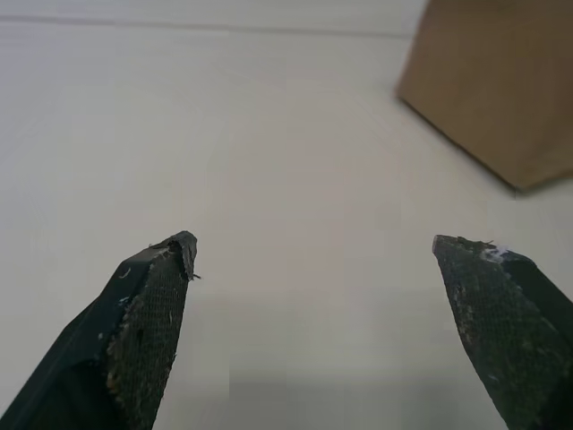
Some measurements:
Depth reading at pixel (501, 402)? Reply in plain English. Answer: I'd say 7.2 centimeters.
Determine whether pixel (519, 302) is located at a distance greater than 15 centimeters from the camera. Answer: No.
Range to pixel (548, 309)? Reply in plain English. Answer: Estimated at 6.3 centimeters.
